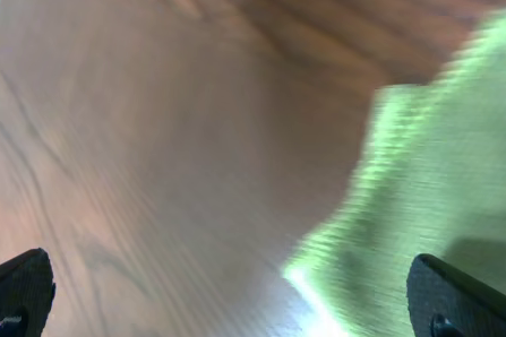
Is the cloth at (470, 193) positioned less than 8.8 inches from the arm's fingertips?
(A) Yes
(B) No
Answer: A
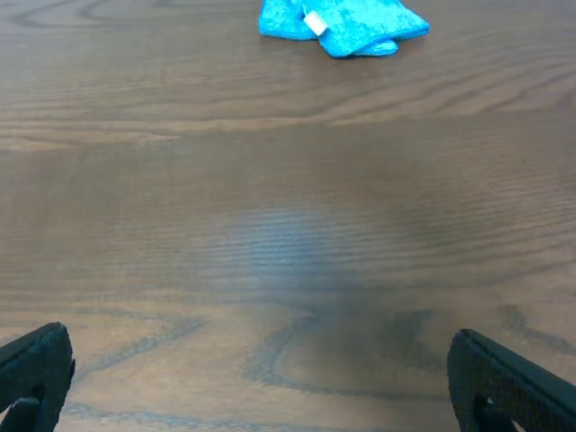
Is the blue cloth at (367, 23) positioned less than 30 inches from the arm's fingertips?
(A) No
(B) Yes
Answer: B
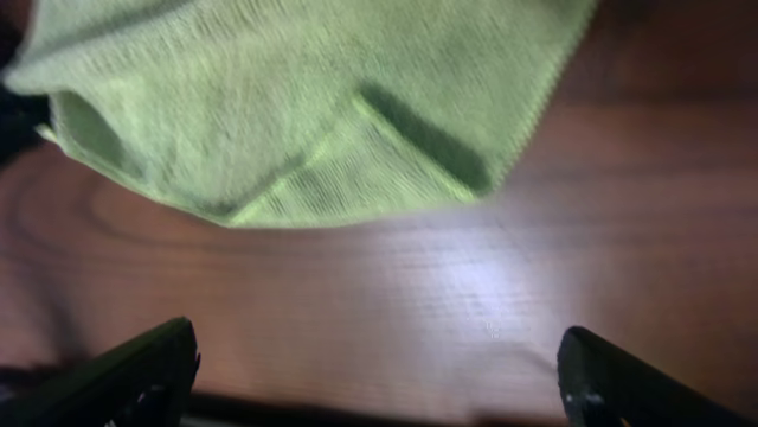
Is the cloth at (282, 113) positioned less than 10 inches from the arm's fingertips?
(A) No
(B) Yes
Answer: B
